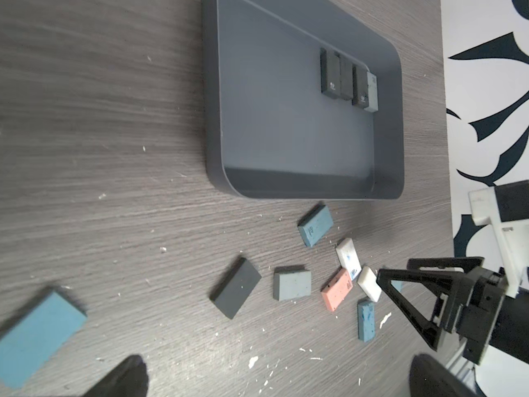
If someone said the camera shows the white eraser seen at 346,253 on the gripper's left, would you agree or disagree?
Disagree.
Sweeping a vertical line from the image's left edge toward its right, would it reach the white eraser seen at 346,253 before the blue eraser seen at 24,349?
No.
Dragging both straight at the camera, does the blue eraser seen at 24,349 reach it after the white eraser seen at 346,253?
No.
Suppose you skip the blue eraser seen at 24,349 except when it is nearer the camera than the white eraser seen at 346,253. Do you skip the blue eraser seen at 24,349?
No.
